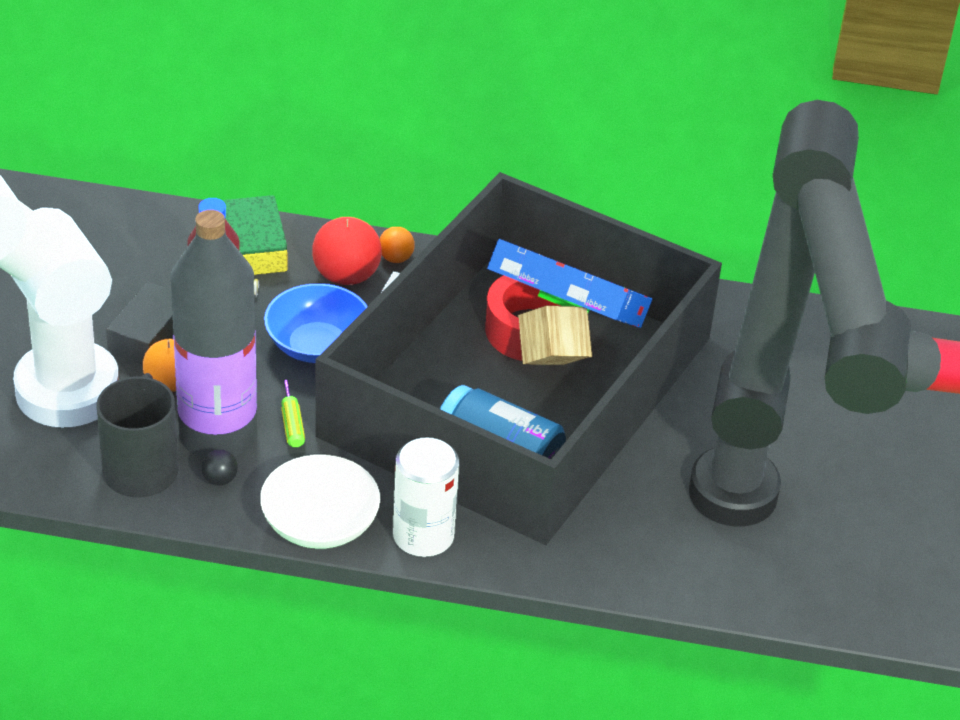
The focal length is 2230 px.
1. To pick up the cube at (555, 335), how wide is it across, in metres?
0.08 metres
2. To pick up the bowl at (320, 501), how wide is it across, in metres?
0.13 metres
